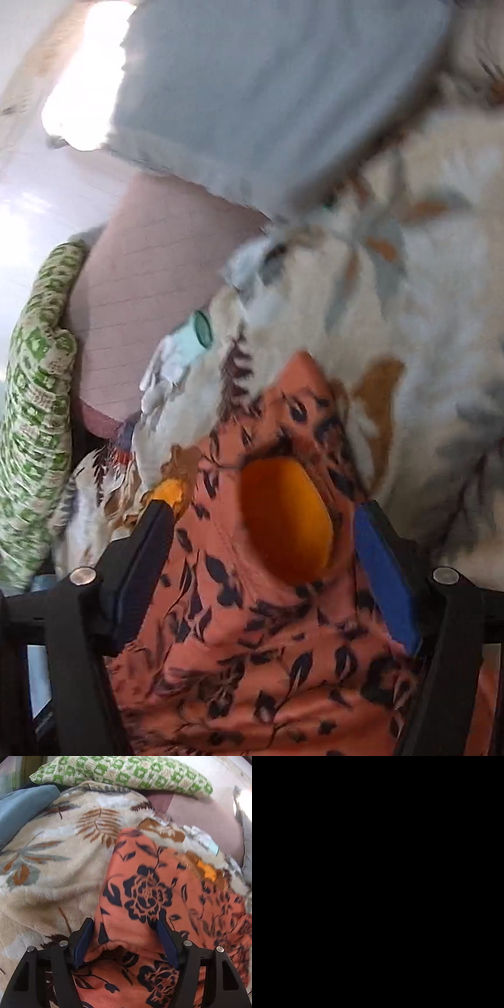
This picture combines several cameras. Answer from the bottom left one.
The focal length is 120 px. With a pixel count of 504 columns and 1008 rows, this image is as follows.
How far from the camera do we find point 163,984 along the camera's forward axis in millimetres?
96

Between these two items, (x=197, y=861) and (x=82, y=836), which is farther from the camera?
(x=197, y=861)

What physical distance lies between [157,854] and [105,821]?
150 mm

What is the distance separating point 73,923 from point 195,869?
0.799 ft

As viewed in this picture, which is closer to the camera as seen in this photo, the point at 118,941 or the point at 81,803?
the point at 118,941

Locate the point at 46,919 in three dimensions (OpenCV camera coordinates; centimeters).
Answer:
(-8.9, 4.0, 10.7)

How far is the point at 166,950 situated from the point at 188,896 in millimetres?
115

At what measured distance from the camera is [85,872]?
16.1 cm

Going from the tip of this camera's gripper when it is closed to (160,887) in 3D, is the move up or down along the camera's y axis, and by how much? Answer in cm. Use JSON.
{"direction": "up", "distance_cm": 3.5}

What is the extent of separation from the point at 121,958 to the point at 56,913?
0.287 feet

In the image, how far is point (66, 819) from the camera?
0.22m

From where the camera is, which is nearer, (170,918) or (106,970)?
(106,970)

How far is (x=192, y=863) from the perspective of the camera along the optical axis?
0.747ft

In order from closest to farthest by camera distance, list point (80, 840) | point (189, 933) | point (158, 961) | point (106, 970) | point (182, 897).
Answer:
point (106, 970), point (158, 961), point (189, 933), point (182, 897), point (80, 840)

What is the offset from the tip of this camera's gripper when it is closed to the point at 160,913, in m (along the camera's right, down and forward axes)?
(0.042, -0.006, 0.004)

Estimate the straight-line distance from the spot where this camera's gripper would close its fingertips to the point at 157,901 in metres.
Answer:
0.04

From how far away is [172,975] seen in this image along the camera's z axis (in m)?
0.10

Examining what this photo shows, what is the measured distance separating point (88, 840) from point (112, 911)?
144mm

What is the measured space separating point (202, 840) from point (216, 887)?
0.25m

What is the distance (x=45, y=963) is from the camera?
54 millimetres

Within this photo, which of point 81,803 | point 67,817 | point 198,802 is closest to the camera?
point 67,817

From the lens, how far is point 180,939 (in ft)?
0.25

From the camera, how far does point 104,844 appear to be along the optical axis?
0.20m

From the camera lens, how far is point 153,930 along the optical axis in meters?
0.12

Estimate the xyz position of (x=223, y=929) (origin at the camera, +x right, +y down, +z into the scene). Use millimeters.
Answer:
(188, 88, 158)

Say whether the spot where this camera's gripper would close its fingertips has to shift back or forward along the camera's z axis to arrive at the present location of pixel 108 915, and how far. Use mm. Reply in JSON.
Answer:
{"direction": "back", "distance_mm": 20}

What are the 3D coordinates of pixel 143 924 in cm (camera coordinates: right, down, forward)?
(1.8, 4.3, 11.4)
